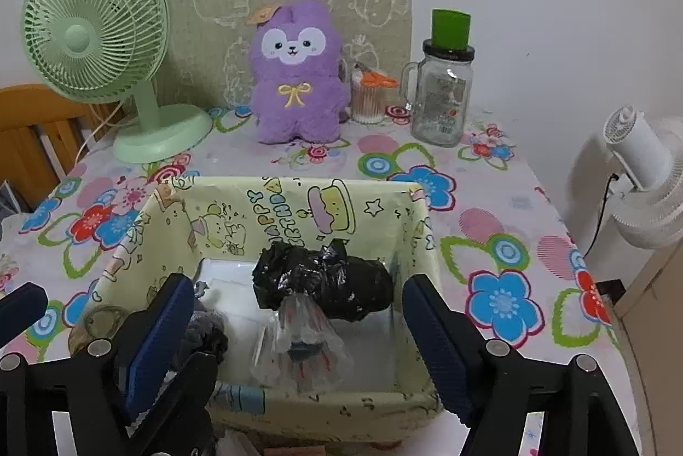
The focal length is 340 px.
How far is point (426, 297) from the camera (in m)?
0.098
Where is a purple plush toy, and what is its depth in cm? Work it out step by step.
Pixel: (298, 98)
Endpoints: (252, 72), (338, 70)
Apparent size = sqrt((338 - 252)**2 + (72 - 70)**2) = 86 px
True size ~ 12.2 cm
Distance from the camera = focal length * true size / apparent size = 340 * 12.2 / 86 = 48.2 cm
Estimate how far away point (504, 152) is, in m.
0.429
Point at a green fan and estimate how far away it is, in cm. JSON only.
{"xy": [94, 9], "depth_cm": 29.0}
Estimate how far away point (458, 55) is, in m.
0.366
